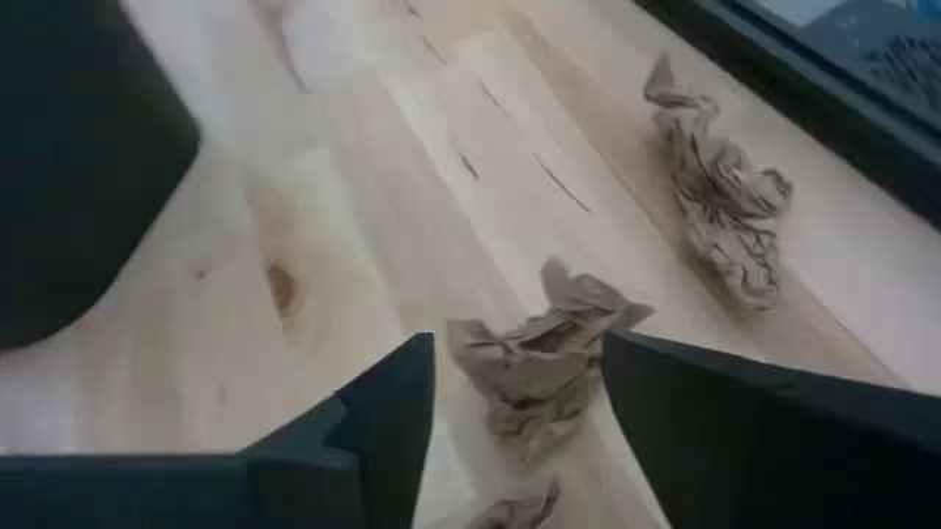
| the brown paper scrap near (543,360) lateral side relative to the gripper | right |
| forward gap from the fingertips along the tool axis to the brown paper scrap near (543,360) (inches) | 1.1 |
